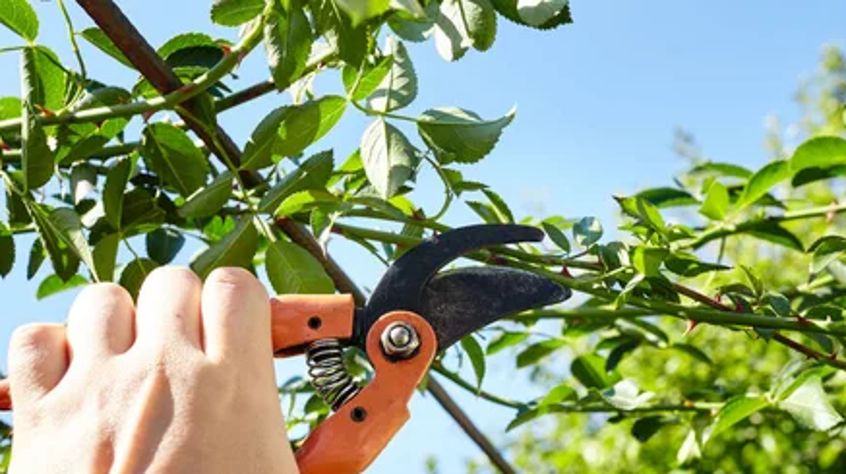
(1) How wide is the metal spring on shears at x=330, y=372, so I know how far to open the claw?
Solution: 1.3 centimeters
